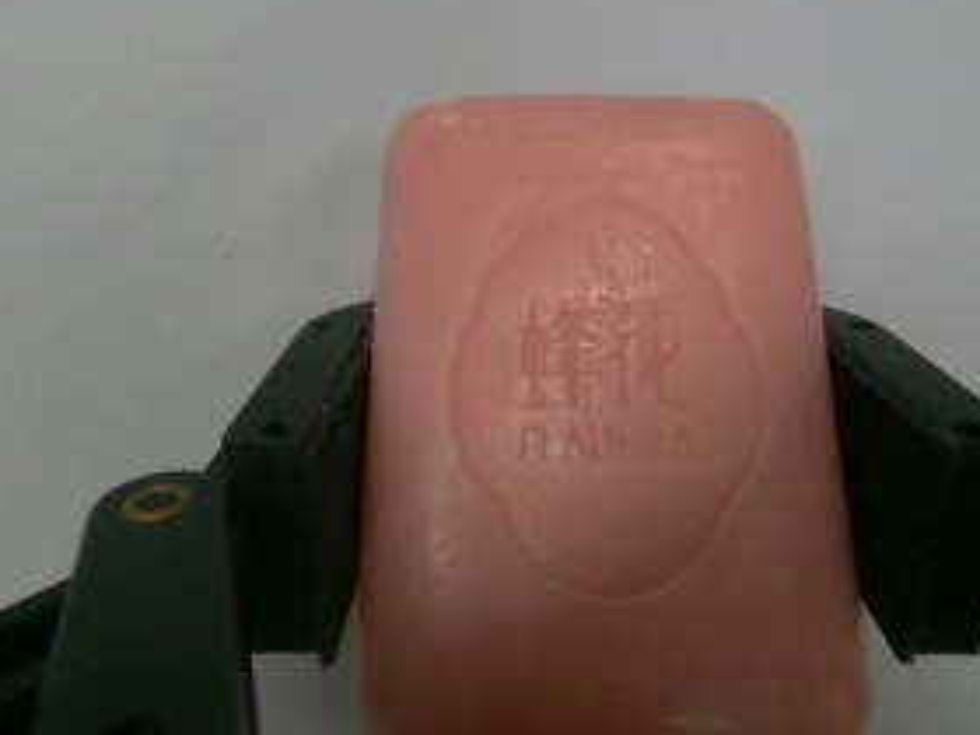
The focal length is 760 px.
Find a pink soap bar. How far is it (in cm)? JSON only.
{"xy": [610, 568], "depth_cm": 6.9}
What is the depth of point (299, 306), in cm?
11.4
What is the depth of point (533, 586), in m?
0.07
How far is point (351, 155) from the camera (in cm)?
12.2
